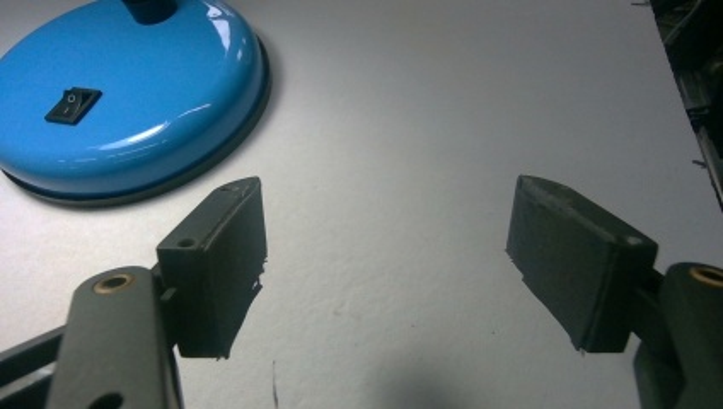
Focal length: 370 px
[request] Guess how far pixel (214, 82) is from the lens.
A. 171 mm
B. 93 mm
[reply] A.
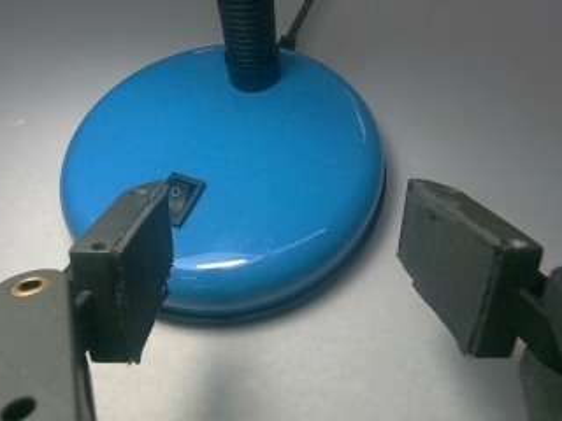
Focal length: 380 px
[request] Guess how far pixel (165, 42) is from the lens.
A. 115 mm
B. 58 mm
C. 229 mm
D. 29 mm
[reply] C.
